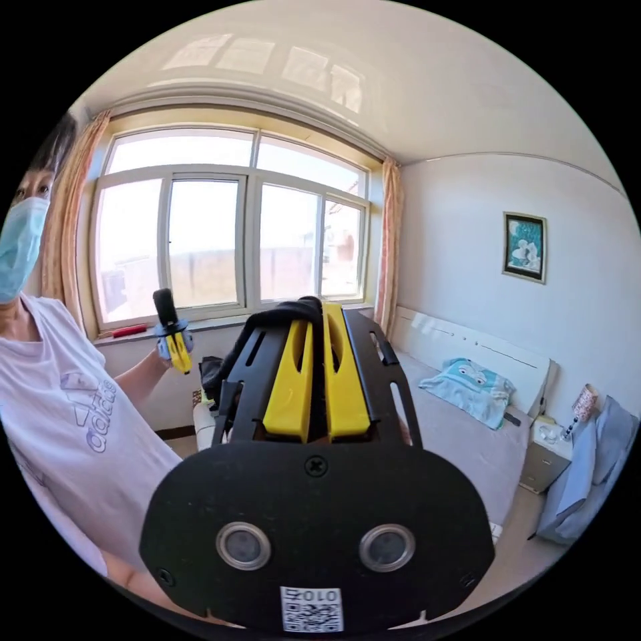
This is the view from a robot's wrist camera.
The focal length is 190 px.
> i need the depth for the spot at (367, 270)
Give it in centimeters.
The depth is 234.8 cm.
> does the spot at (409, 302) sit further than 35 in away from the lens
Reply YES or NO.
YES
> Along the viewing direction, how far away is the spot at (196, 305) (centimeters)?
That's 134.0 cm.
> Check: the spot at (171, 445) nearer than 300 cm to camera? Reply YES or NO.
YES
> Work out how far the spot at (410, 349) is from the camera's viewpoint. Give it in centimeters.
The camera is 217.0 cm from the spot at (410, 349).
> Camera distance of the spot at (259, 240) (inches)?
Roughly 58.9 in from the viewpoint.
